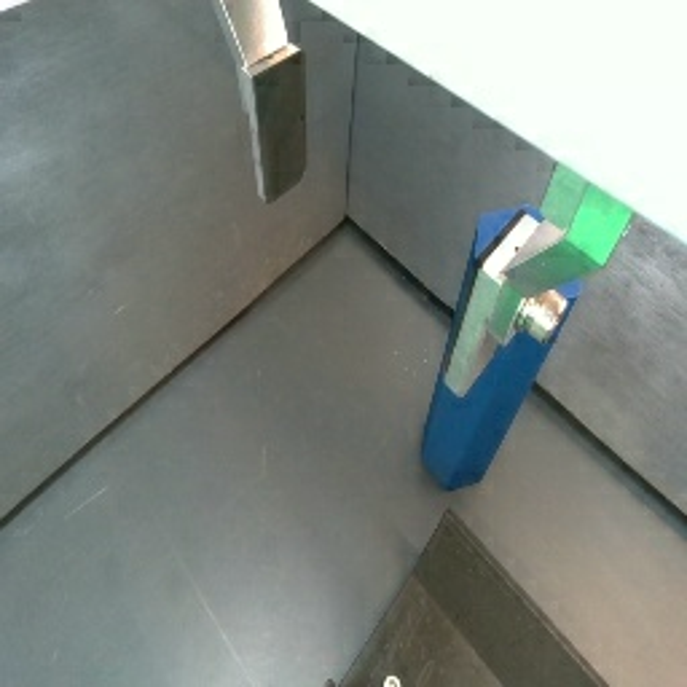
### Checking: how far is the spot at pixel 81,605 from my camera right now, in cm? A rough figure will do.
26

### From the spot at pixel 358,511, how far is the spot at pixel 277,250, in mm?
183

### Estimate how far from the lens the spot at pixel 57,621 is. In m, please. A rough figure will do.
0.26

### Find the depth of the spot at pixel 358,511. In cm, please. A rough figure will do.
29

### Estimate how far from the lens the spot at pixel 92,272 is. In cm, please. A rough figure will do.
30

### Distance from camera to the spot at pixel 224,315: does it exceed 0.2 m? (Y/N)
Y

